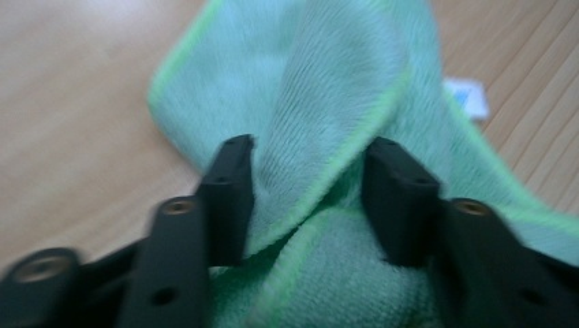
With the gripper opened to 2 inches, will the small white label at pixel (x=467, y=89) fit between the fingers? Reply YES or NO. YES
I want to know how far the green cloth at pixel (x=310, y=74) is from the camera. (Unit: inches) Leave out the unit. 4.3
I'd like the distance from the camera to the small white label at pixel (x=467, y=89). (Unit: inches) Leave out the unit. 5.9
